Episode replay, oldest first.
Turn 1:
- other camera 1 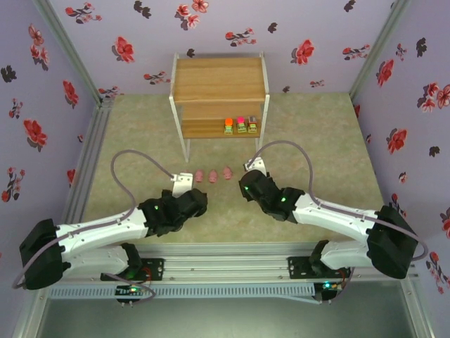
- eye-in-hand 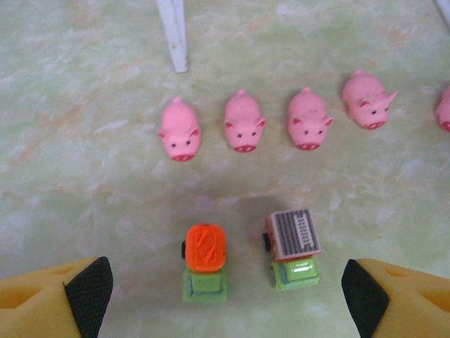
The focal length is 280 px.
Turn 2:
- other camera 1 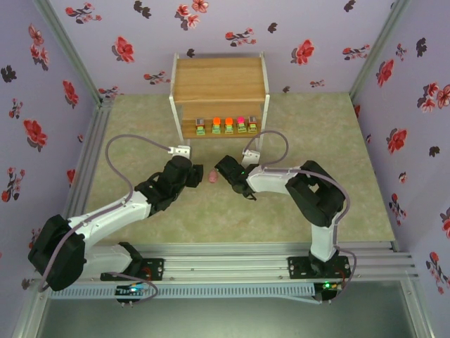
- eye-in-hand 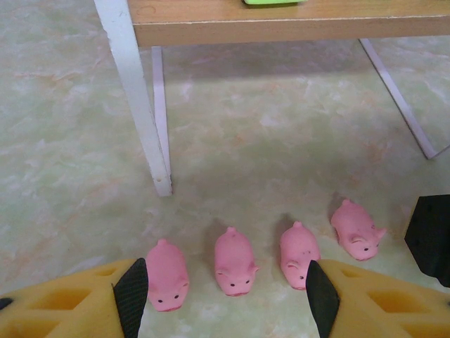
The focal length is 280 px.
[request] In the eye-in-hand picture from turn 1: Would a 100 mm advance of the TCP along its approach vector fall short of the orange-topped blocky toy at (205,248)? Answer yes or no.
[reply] No
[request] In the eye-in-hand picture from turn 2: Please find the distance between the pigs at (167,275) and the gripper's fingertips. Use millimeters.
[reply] 115 mm
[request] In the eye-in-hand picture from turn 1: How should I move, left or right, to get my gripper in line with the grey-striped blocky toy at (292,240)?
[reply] Right
